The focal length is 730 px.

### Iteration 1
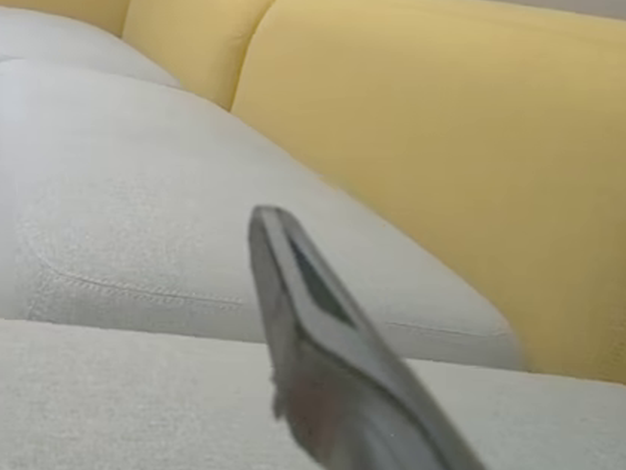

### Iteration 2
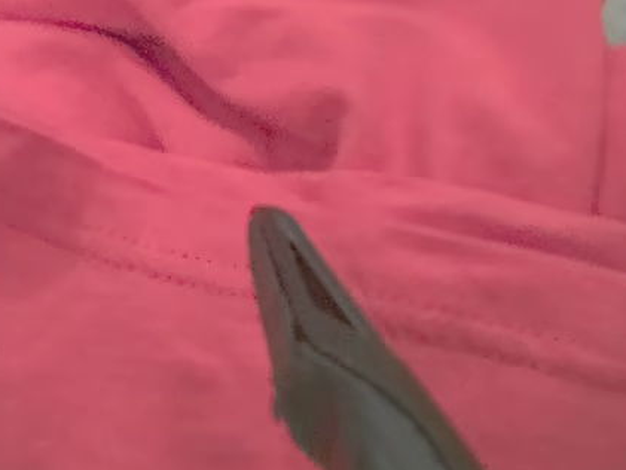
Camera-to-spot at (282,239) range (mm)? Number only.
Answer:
101
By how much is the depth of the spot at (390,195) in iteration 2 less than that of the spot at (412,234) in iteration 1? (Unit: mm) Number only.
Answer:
977
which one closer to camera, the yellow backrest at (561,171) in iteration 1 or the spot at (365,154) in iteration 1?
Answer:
yellow backrest at (561,171) in iteration 1
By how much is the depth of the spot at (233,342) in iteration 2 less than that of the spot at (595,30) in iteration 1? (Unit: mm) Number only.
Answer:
855
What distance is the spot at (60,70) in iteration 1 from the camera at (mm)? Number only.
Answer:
1365
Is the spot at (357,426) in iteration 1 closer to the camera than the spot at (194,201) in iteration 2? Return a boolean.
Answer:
True
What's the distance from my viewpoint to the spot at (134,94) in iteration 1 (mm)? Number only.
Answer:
1356
